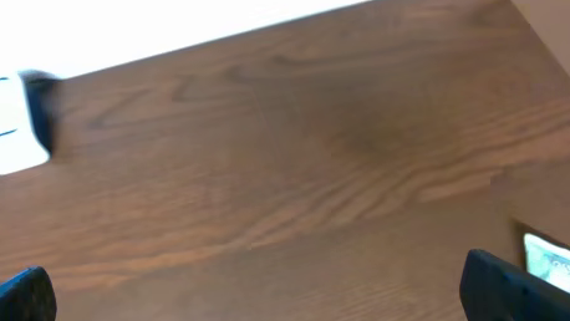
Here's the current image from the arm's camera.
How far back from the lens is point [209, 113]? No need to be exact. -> 0.60 m
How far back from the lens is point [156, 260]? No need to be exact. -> 0.51 m
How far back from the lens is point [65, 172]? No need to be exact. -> 0.57 m
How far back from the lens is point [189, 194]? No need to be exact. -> 0.55 m
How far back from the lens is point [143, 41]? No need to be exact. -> 0.61 m
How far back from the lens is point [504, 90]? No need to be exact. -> 0.60 m
